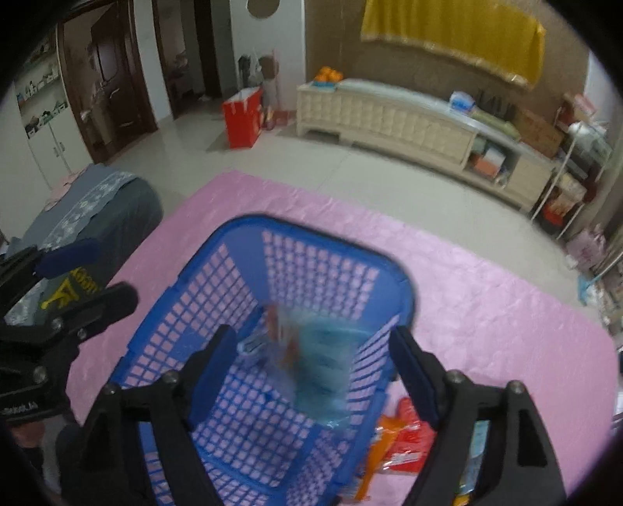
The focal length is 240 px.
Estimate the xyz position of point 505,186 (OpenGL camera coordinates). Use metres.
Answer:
(1.192, 0.483, -1.052)

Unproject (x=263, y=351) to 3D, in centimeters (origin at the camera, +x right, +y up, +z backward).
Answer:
(-5.4, -9.5, -24.5)

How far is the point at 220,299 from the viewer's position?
0.735 ft

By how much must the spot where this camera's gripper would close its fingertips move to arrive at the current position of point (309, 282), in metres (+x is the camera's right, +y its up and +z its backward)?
(-0.004, 0.019, -0.108)

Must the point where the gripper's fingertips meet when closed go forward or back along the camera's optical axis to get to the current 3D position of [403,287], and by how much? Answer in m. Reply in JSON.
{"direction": "forward", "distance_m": 0.037}

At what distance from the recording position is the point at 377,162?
1.287m

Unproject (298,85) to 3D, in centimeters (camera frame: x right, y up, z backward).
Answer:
(-11.1, 140.1, -147.4)

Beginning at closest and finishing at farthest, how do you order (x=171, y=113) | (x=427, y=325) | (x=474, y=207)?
(x=427, y=325) < (x=474, y=207) < (x=171, y=113)

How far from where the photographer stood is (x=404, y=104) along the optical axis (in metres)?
1.027

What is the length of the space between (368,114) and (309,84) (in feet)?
1.557

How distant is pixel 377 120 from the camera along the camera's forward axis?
1.185 m

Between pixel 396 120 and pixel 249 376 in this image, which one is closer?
pixel 249 376

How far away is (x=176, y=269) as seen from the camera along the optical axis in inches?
12.79

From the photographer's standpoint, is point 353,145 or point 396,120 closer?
point 396,120

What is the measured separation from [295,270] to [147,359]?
0.532 feet

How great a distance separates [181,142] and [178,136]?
0.229 metres

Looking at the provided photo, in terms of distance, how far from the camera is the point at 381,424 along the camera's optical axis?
0.609ft

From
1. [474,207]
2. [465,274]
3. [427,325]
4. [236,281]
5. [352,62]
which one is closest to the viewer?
[236,281]

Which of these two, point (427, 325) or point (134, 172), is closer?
point (427, 325)

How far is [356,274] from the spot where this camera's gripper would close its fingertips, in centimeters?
8.4

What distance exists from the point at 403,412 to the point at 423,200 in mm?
1119

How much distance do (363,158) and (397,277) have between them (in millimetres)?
1335

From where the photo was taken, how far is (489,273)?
0.317 m

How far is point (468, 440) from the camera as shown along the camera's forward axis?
1.59 inches

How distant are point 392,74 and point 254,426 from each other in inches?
72.36

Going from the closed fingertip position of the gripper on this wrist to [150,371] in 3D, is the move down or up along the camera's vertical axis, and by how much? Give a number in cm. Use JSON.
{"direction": "down", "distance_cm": 5.3}

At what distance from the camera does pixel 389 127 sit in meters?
1.185
